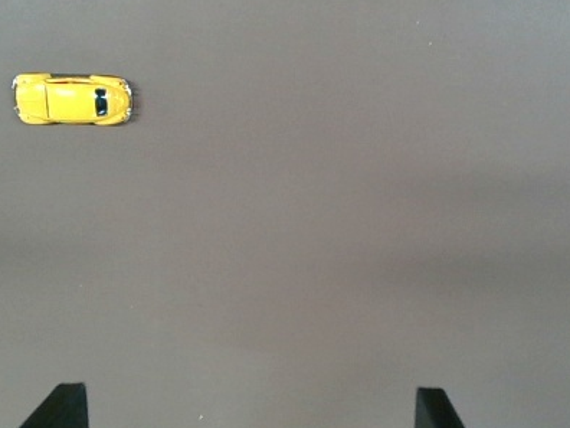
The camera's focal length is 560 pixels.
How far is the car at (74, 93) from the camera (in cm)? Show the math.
Physical size ≈ 4.5 cm
Endpoints: (74, 74), (74, 123)
Size in pixels = 123 - 74 = 49 px
Distance = focal length * physical size / size in pixels = 560 * 4.5 / 49 = 51.4 cm
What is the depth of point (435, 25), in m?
0.530
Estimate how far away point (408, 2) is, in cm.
52.4
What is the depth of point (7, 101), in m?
0.539
